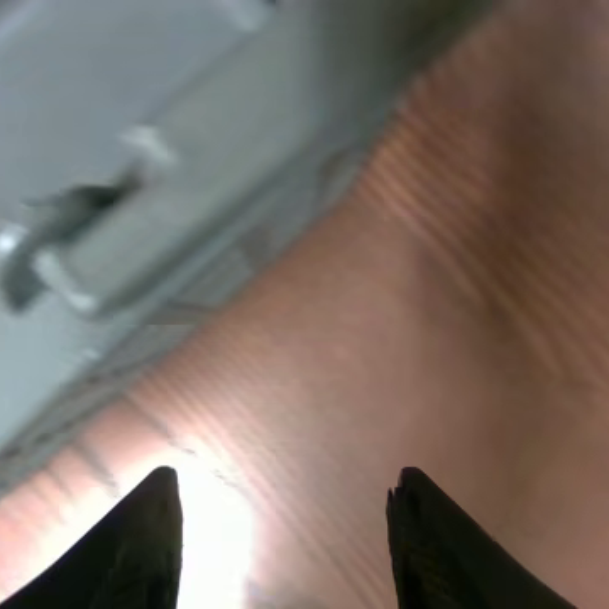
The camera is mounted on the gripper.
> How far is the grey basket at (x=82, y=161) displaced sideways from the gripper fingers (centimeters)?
left 11.7 cm
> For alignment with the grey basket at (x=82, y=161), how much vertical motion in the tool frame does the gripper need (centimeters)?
up 0.5 cm
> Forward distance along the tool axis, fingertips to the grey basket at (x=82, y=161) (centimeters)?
25.9 cm
